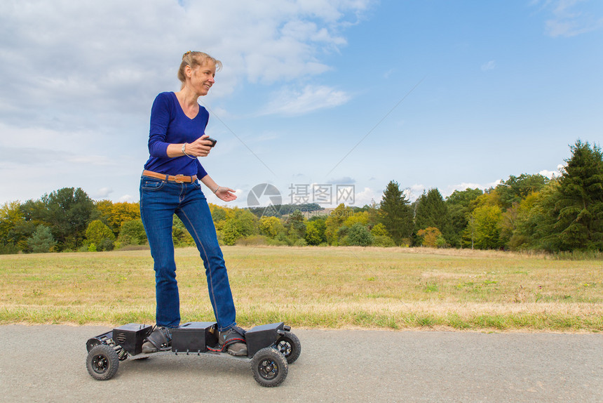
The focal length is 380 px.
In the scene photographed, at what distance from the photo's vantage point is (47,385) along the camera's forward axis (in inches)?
107

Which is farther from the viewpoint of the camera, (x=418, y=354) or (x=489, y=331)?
(x=489, y=331)

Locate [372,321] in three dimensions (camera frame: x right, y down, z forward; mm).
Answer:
(800, 1351, 4215)

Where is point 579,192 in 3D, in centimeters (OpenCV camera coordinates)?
(2530, -86, 3412)

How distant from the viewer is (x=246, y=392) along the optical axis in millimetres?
2545

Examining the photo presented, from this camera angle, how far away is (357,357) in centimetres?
316

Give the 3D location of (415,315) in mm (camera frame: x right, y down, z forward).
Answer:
(1312, 1312, 4320)

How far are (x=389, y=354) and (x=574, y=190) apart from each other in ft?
130

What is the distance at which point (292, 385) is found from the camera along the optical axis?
2.66m

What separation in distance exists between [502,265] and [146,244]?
51681 millimetres

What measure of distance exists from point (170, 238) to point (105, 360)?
3.42ft

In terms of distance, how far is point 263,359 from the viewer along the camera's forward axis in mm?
2682

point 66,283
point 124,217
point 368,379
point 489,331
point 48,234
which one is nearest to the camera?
point 368,379

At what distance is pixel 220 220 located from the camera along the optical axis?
67562 mm

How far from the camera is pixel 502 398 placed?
2.39 m

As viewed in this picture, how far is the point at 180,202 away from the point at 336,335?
2.03 meters

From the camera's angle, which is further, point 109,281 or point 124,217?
point 124,217

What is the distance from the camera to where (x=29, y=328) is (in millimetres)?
4328

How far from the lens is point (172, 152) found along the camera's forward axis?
2.94 metres

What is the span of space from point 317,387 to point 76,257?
3992 cm

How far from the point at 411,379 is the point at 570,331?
224 centimetres

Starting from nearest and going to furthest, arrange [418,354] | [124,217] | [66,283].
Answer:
[418,354], [66,283], [124,217]
